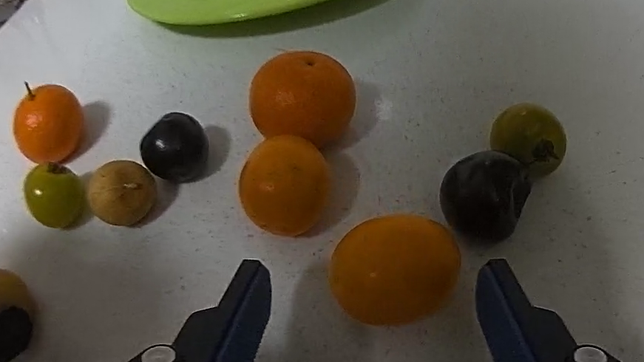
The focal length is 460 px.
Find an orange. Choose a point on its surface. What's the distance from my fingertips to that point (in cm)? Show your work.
Where the fingertips would meet: at (376, 271), depth ≈ 12.9 cm
Orange: at (395, 268), depth ≈ 11.6 cm
Forward = object depth − fingertip depth = 11.6 − 12.9 = -1.3 cm
Right of the fingertips ≈ 0.5 cm
Down from the fingertips ≈ -0.4 cm
Straight-line distance = √(forward² + right² + down²) = √((-1.3)² + 0.5² + (-0.4)²) = 1.4 cm
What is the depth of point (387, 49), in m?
0.23
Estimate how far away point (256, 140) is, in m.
0.19
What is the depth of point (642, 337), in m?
0.12
